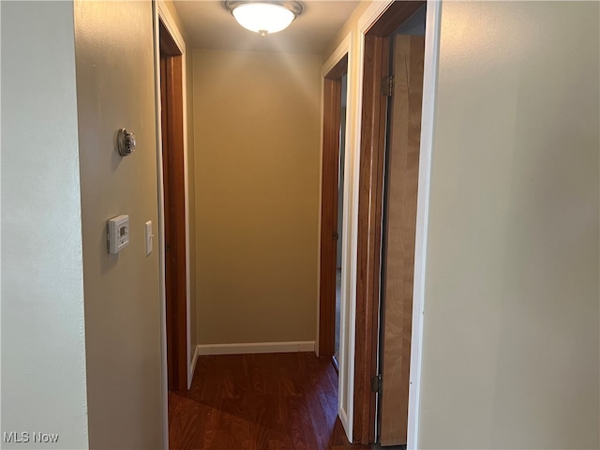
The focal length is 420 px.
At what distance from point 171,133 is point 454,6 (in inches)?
67.7

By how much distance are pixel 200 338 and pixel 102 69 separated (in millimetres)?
2386

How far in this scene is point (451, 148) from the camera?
41.8 inches

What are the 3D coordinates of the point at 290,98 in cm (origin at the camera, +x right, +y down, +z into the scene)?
(-7, -88, 292)

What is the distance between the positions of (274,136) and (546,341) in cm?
243

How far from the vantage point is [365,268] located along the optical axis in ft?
6.51

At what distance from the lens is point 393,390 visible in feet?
6.72

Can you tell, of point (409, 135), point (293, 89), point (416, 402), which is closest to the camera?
point (416, 402)

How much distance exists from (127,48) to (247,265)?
1995 millimetres

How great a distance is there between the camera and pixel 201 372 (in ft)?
9.24

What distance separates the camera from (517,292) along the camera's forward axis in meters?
0.81

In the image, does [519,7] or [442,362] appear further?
[442,362]

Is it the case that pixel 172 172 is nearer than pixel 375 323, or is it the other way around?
pixel 375 323

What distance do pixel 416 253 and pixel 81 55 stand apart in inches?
39.6

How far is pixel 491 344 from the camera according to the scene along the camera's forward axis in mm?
891

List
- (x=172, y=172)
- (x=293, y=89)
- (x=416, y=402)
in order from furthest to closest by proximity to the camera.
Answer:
(x=293, y=89) → (x=172, y=172) → (x=416, y=402)

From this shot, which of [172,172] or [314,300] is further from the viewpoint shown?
[314,300]

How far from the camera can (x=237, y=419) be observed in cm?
230

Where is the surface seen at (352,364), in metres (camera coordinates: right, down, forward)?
(0.26, 0.70, 2.08)

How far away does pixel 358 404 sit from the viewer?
2.08 metres

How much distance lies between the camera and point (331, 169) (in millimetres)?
2918

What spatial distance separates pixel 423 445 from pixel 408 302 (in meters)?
0.86

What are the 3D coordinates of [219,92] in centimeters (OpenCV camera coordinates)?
(-54, -90, 283)
